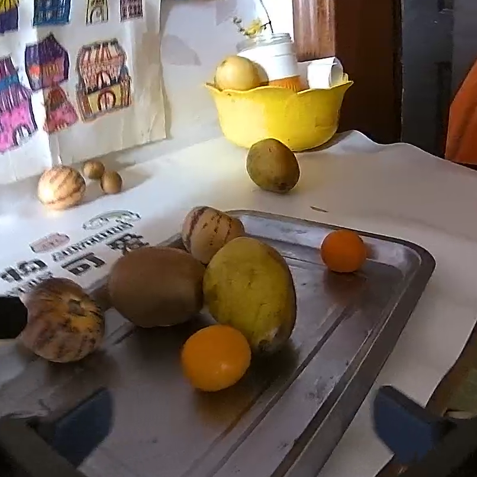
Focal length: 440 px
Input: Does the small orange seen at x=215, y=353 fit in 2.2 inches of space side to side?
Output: yes
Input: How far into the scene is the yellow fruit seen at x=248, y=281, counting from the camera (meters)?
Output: about 0.232 meters
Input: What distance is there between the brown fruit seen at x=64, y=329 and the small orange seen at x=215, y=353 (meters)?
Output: about 0.085 meters
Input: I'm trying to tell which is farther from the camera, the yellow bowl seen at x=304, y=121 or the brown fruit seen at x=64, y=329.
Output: the yellow bowl
